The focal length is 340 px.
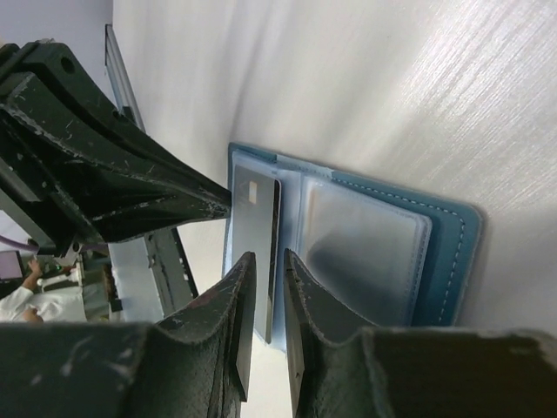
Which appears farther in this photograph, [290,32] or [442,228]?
[290,32]

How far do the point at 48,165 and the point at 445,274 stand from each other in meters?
0.172

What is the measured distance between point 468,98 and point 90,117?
0.163 m

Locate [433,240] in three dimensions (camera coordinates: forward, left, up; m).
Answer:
(0.100, -0.046, -0.008)

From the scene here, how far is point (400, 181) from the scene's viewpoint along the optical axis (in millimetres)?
111

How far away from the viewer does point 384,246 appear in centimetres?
11.4

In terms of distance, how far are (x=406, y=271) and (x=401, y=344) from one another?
0.080 meters

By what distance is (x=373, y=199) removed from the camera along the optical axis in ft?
0.384

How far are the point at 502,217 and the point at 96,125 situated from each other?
177mm

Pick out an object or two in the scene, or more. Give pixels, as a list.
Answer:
- clear sleeve (365, 252)

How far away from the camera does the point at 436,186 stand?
0.101m

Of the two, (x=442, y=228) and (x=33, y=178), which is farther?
(x=33, y=178)

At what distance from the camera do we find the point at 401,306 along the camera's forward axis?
0.363 feet

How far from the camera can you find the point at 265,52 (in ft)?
0.563

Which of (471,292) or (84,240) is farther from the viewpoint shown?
(84,240)

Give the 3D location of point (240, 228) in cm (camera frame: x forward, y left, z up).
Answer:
(19.7, 2.2, -1.0)

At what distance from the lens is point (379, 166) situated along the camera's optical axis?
117mm

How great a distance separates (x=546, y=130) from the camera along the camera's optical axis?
0.076 m
